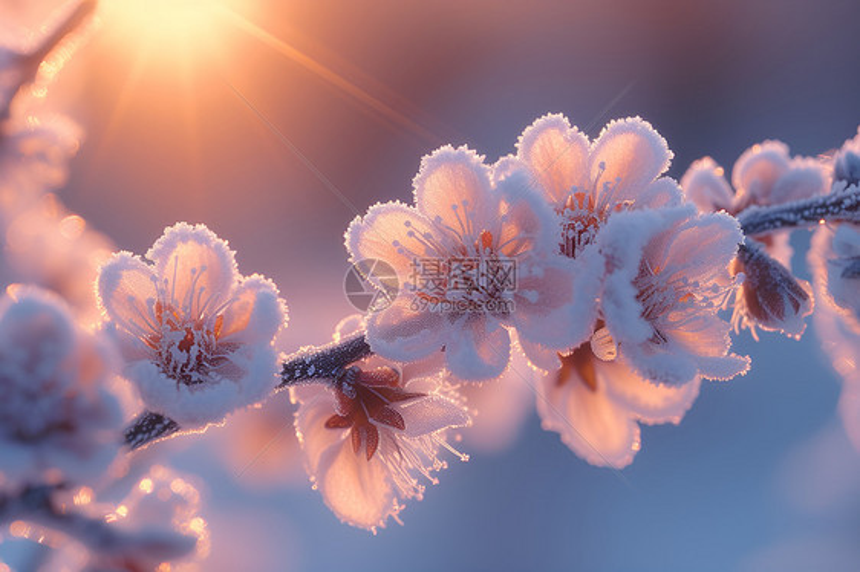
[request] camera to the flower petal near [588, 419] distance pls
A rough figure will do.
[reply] 0.09 m
